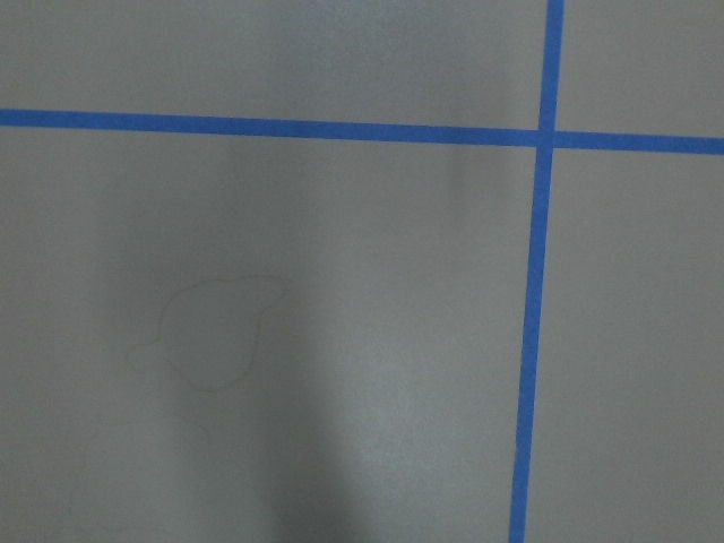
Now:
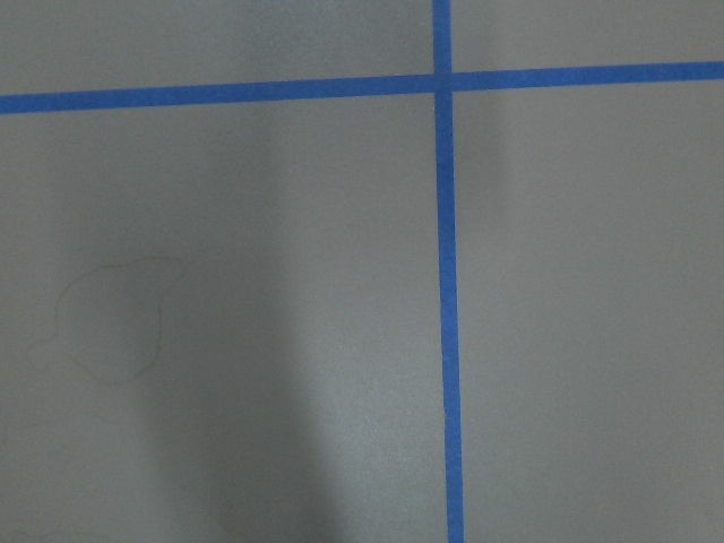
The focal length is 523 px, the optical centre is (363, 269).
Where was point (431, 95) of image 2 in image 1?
[533, 149]
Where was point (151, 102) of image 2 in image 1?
[274, 132]
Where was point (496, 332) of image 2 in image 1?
[571, 373]
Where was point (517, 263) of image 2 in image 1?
[598, 310]
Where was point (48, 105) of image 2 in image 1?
[178, 127]
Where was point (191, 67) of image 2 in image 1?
[315, 104]
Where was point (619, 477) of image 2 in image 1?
[673, 521]
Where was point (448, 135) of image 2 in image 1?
[545, 186]
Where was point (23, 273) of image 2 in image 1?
[136, 279]
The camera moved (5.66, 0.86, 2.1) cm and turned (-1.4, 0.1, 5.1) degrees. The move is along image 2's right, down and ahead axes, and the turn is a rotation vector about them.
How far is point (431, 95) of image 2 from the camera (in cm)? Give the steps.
Same point in image 1: (533, 149)
Lens distortion: small
Corrected for the turn = (533, 149) rotated by (1.4, -0.1, -5.1) degrees = (521, 121)
Shift in x = 521 − 431 = 90 px
Pixels from centre = 521 − 363 = 158 px
Depth = (focal length × move right − pixels from centre × move ahead) ÷ shift = (523 × 5.66 − 158 × 2.1) ÷ 90 = (2960.18 − 331.8) ÷ 90 = 2628.38 ÷ 90 = 29.2 cm
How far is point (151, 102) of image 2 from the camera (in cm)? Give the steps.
Same point in image 1: (274, 132)
Lens distortion: small
Corrected for the turn = (274, 132) rotated by (1.4, -0.1, -5.1) degrees = (260, 127)
Shift in x = 260 − 151 = 109 px
Pixels from centre = 260 − 363 = -103 px
Depth = (focal length × move right − pixels from centre × move ahead) ÷ shift = (523 × 5.66 − (-103) × 2.1) ÷ 109 = (2960.18 − (-216.3)) ÷ 109 = 3176.48 ÷ 109 = 29.1 cm
